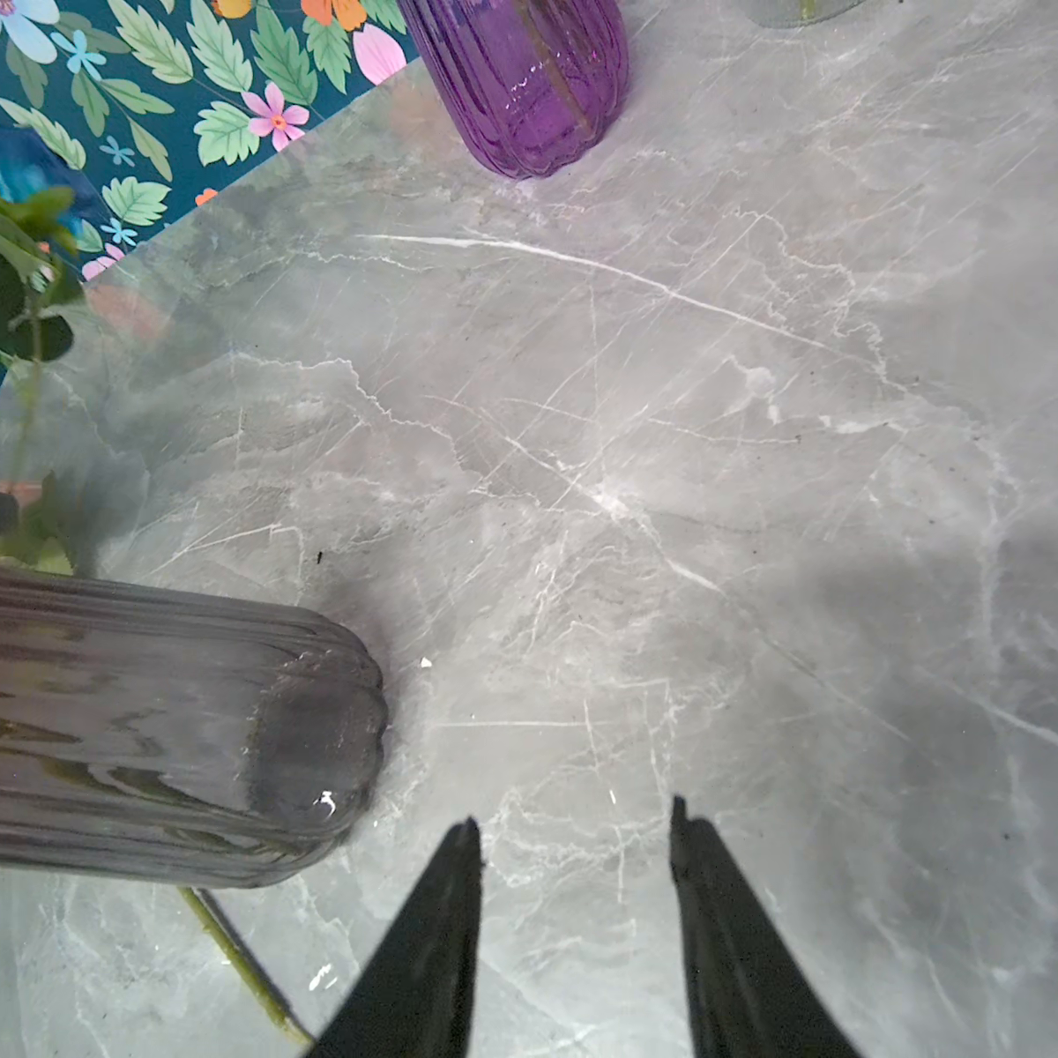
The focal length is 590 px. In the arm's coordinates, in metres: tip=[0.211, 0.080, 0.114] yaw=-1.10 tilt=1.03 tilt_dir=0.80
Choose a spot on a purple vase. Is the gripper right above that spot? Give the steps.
Purple vase: at (526, 60)
Where the gripper would land: (739, 843)
Gap right in the picture: about -0.047 m
Gap up in the picture: about 0.335 m
Picture right, in the arm's axes = (cos(yaw), sin(yaw)) = (cos(-1.10), sin(-1.10)) = (0.454, -0.891)
Picture up, in the arm's axes = (-sin(yaw), cos(yaw)) = (0.891, 0.454)
Move = gap right * picture right + gap up * picture up = -0.047 * (0.454, -0.891) + 0.335 * (0.891, 0.454) = (0.277, 0.194) m
Target = tip + move = (0.211, 0.080) + (0.277, 0.194) = (0.488, 0.274) m
Length of the move = sqrt(0.277^2 + 0.194^2) = 0.338 m
Lined up (within 0.02 m)? 0.338 >= 0.02, so no
